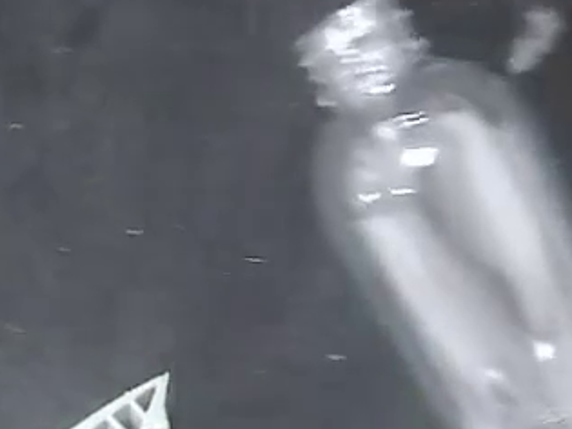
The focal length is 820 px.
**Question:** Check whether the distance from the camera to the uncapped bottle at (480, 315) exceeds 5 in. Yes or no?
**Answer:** Yes.

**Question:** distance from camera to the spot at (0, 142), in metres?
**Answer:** Approximately 0.178 m.

